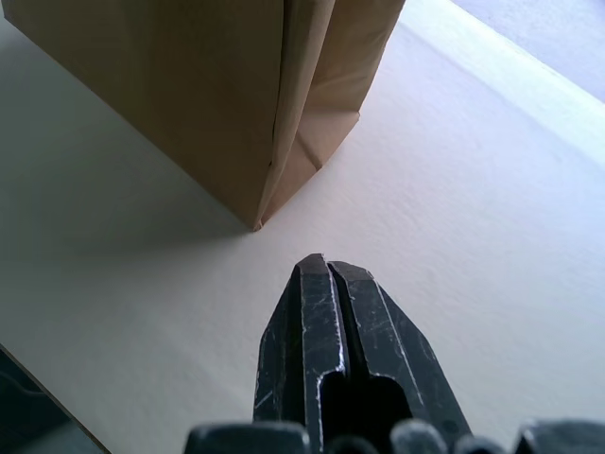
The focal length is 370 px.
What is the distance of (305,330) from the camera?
0.064m

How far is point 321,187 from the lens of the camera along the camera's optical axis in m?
0.196

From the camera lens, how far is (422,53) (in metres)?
0.249

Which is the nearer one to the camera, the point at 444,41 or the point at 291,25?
the point at 291,25

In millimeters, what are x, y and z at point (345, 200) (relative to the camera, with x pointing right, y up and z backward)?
(25, 14, -195)

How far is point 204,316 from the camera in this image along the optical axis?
16.3cm

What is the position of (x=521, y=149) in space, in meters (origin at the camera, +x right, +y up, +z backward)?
(0.139, 0.048, -0.231)

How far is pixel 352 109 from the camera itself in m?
0.205

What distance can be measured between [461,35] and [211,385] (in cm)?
27.2

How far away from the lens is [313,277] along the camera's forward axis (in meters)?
0.076

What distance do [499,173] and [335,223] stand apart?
0.110 m

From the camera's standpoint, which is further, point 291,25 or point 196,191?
point 196,191

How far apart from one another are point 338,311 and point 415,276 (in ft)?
0.413

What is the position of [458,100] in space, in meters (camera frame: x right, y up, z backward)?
(0.103, 0.081, -0.238)

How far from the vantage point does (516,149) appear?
0.230 meters

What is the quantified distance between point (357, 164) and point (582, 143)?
15.8 cm

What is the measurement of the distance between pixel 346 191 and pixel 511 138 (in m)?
0.120

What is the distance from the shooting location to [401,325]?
66 mm

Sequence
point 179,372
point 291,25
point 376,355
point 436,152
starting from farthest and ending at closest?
1. point 436,152
2. point 179,372
3. point 291,25
4. point 376,355

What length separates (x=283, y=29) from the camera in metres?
0.087

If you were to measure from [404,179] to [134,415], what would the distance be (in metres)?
0.170

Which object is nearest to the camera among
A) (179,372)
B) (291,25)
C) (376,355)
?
(376,355)

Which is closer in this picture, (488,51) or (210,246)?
(210,246)
